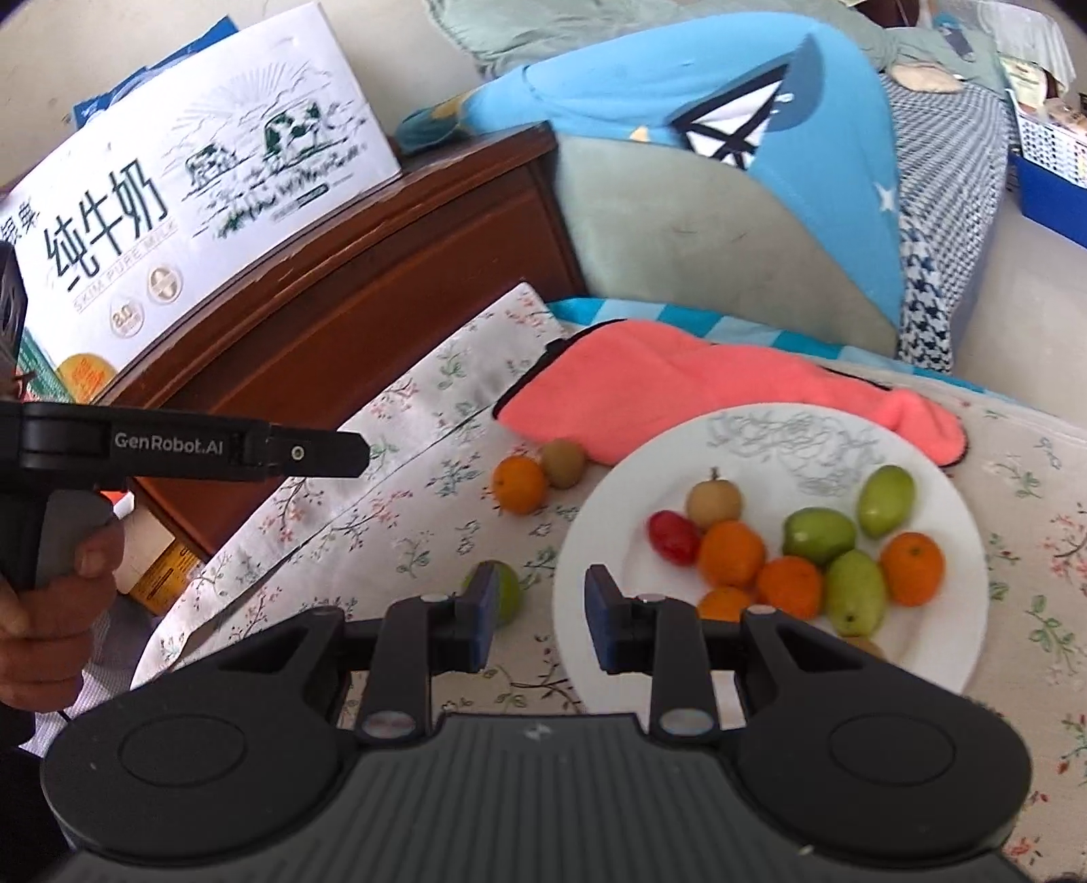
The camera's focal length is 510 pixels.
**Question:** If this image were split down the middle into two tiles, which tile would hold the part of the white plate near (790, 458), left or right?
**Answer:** right

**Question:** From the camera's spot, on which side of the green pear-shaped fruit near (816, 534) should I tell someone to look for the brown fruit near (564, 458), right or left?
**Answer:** left

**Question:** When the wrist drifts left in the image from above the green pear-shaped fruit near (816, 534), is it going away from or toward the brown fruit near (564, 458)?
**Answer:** toward

